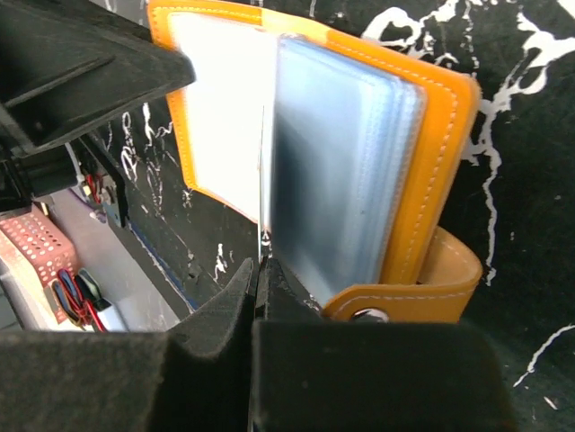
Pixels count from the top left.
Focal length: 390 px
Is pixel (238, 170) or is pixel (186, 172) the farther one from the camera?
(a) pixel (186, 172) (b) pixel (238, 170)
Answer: a
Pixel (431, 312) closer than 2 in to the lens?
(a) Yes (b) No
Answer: b
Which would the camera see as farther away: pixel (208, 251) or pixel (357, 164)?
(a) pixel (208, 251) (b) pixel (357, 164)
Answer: a
